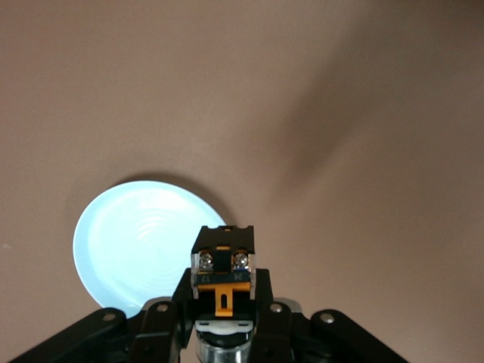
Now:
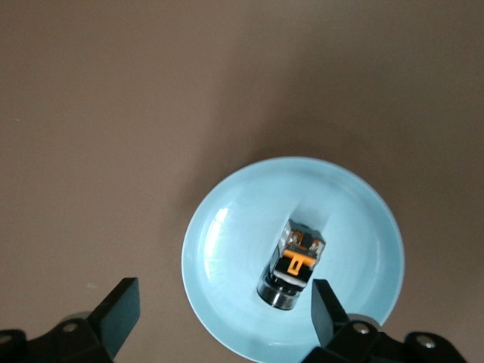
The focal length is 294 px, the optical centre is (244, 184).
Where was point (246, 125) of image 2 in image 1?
[135, 146]
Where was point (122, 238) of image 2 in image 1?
[31, 214]
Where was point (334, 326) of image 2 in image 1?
on the gripper
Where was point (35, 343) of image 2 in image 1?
on the gripper
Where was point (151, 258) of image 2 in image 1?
[54, 233]
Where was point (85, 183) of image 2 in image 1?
[2, 166]
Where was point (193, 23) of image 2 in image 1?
[98, 54]
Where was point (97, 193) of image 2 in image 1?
[12, 176]
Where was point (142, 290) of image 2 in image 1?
[46, 255]
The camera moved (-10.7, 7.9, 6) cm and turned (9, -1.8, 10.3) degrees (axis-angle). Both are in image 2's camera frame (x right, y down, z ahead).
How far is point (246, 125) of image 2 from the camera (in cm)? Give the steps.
In image 1: (135, 146)
Lens distortion: small
Without the rotation = (135, 146) rotated by (-9, 1.8, -10.3) degrees = (145, 211)
Disparity in x = 145 - 246 = -101 px
Pixels from centre = 145 - 244 = -99 px
Depth = (focal length × move right - pixels from centre × move ahead) / disparity = (294 × (-10.7) - (-99) × 6) / (-101) = (-3145.8 - (-594)) / (-101) = -2551.8 / (-101) = 25.3 cm
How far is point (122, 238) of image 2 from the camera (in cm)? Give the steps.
In image 1: (31, 214)
Lens distortion: small
Without the rotation = (31, 214) rotated by (-9, 1.8, -10.3) degrees = (50, 298)
Disparity in x = 50 - 122 = -72 px
Pixels from centre = 50 - 244 = -194 px
Depth = (focal length × move right - pixels from centre × move ahead) / disparity = (294 × (-10.7) - (-194) × 6) / (-72) = (-3145.8 - (-1164)) / (-72) = -1981.8 / (-72) = 27.5 cm
